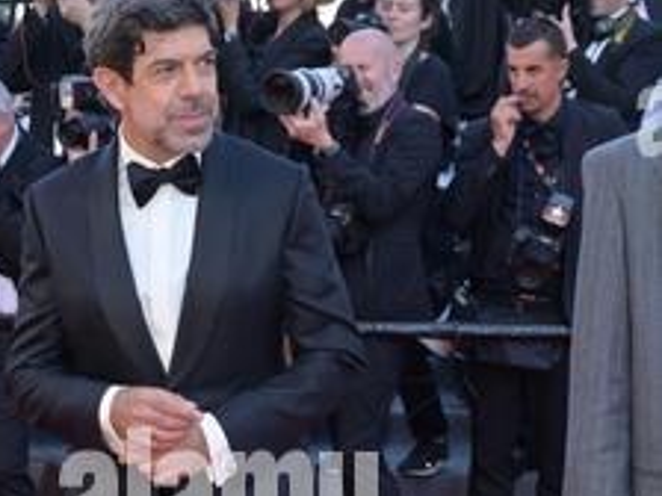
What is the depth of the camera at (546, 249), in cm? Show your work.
Edges: (553, 190), (531, 295)
True span ≈ 32.2 cm
Apparent span = √((553 − 531)² + (295 − 190)²) = 107 px
Focal length ≈ 2060 px
Distance = focal length × true span / apparent span = 2060 × 32.2 / 107 = 619.9 cm
